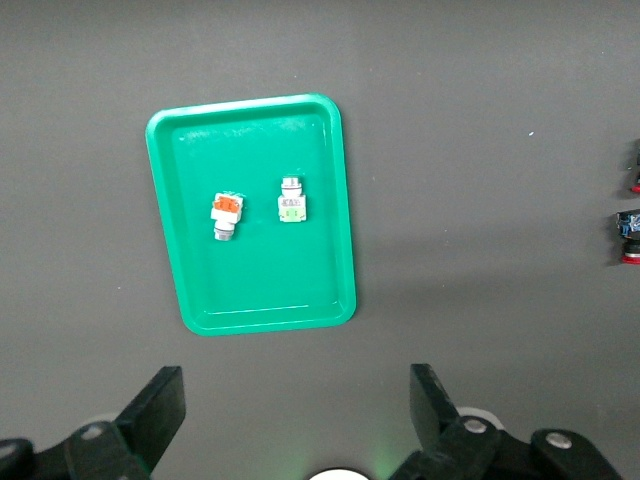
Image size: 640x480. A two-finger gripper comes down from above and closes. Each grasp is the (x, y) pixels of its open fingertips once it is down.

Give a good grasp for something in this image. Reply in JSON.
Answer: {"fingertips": [[274, 198], [313, 198]]}

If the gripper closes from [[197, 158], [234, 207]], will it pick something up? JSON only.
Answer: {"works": false, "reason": "finger_hits_object"}

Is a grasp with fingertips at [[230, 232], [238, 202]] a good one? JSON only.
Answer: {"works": false, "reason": "too_narrow"}

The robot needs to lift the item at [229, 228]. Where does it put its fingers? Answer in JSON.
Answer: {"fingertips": [[208, 211], [247, 220]]}

